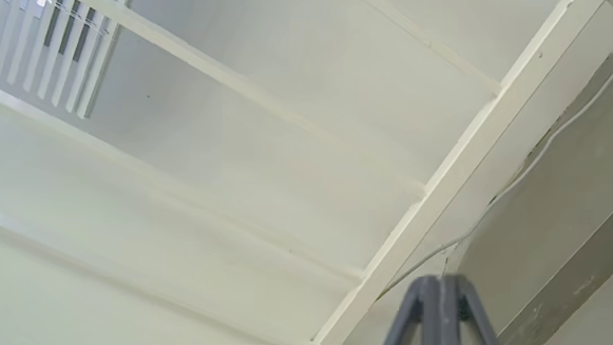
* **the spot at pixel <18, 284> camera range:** 89 cm
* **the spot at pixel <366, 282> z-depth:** 84 cm
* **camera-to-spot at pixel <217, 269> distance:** 98 cm
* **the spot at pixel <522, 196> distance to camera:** 83 cm
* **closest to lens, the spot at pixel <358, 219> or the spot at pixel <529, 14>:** The spot at pixel <529, 14>
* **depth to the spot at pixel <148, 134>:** 102 cm
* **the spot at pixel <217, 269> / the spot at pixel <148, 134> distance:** 27 cm
